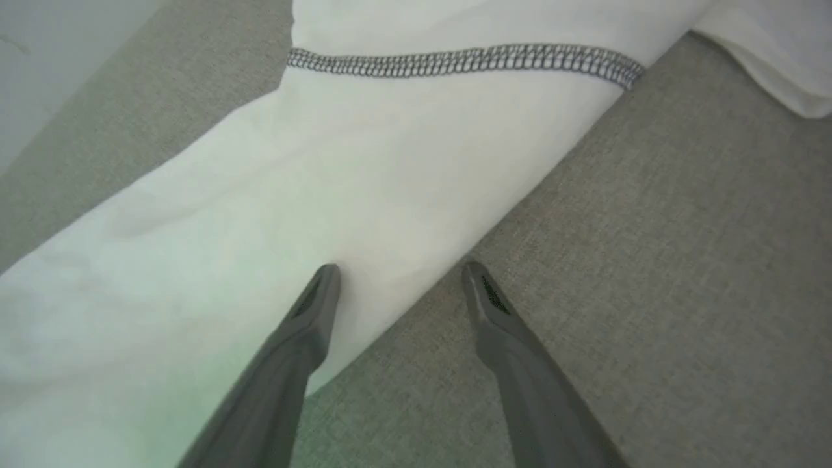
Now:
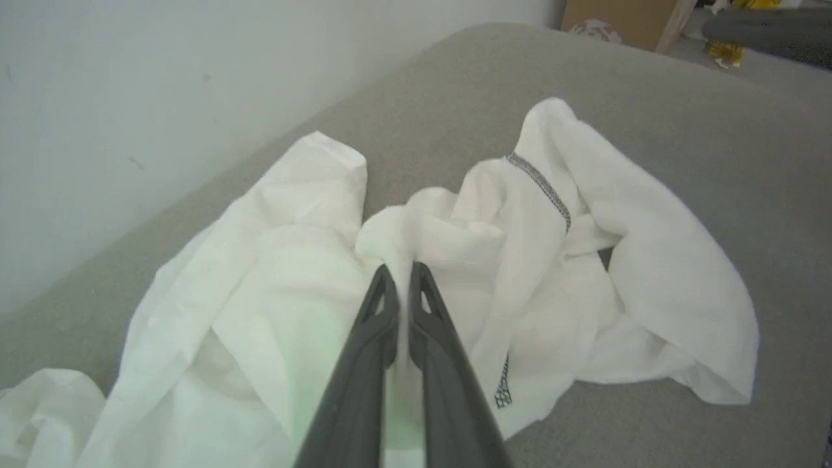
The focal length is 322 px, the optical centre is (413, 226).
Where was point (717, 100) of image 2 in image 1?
out of view
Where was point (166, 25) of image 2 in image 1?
out of view
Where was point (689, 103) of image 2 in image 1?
out of view
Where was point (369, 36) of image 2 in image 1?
out of view
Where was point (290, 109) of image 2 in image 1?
out of view
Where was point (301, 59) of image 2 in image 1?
out of view
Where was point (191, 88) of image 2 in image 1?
out of view
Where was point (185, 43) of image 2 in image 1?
out of view
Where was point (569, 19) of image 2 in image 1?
out of view
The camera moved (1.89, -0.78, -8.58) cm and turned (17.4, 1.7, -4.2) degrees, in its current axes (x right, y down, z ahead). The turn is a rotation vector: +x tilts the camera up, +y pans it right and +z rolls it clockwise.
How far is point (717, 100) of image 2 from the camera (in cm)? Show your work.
Match in image 1: out of view, so can't triangulate
Estimated depth ~ 29.0 cm
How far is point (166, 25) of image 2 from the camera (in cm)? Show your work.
Match in image 1: out of view, so can't triangulate
Estimated depth ~ 32.8 cm
